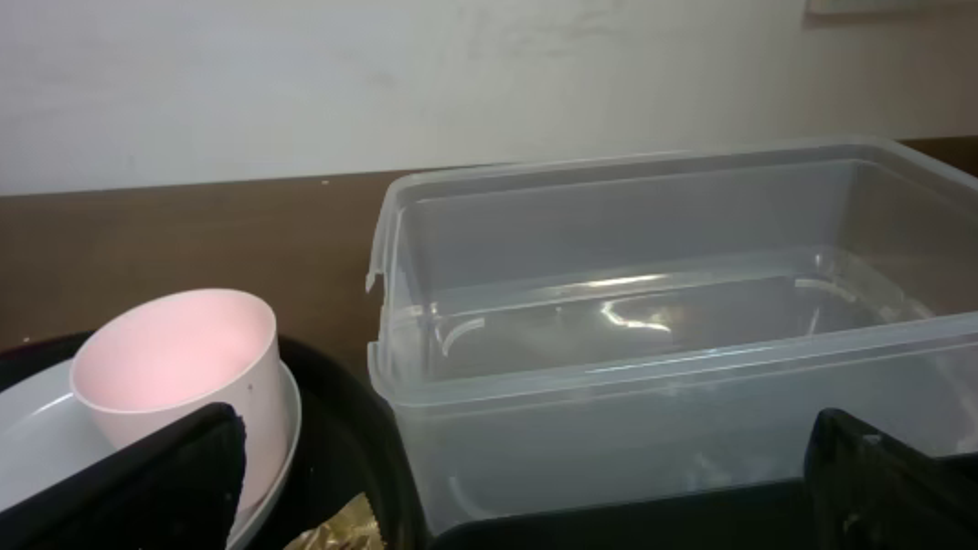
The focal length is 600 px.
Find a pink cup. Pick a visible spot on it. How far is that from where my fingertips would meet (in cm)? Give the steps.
Where the fingertips would meet: pixel (519, 436), depth ≈ 9.5 cm
Pink cup: pixel (183, 355), depth ≈ 27.3 cm
Ahead = object depth − fingertip depth = 27.3 − 9.5 = 17.8 cm
Right of the fingertips ≈ -15.6 cm
Down from the fingertips ≈ 2.8 cm
Straight-line distance = √(ahead² + right² + down²) = √(17.8² + (-15.6)² + 2.8²) = 23.8 cm
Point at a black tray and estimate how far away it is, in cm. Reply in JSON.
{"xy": [350, 455], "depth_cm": 29.7}
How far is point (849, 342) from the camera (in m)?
0.218
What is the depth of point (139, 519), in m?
0.071
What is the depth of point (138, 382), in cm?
25.8
